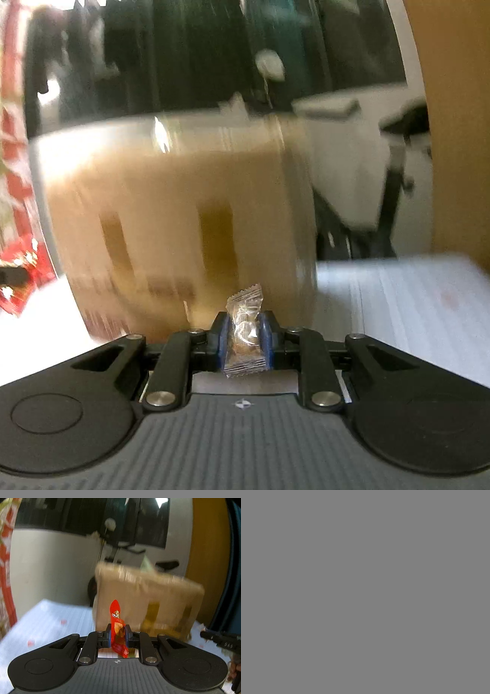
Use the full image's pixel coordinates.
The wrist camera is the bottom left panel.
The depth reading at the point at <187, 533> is 37.3 inches.
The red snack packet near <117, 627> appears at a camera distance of 5.3 inches.
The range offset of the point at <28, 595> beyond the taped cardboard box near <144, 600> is 23.9 inches.
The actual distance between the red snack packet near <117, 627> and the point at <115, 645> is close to 0.9 inches.
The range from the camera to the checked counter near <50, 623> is 14.2 inches.
